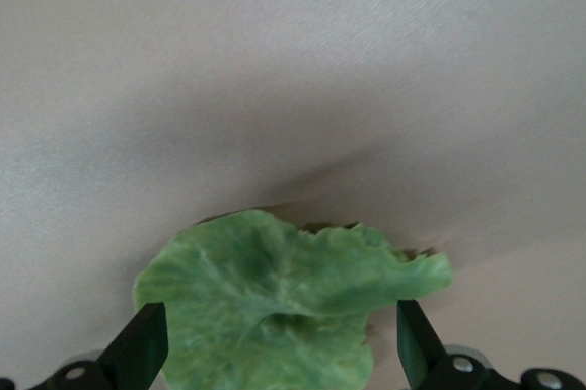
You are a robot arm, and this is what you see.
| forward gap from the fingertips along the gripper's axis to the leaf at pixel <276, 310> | 0.9 inches |
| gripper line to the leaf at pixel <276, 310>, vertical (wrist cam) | down: 0.5 inches |
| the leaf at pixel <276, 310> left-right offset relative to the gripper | left: 0.2 inches |
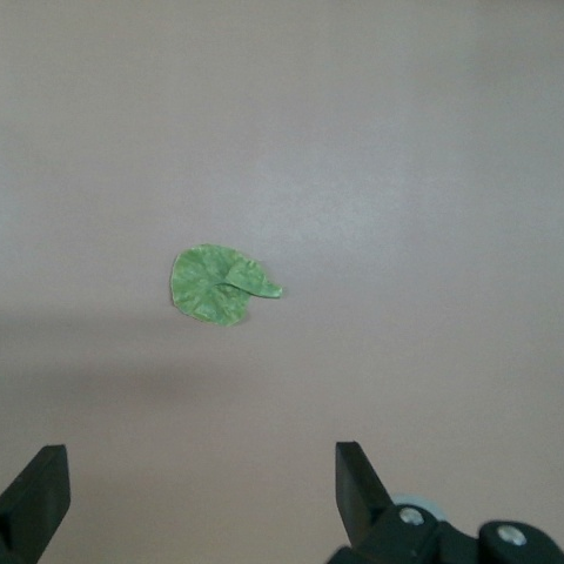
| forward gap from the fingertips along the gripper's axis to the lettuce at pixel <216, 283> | 17.7 inches |
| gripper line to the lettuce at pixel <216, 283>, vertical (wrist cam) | up: 0.3 inches |
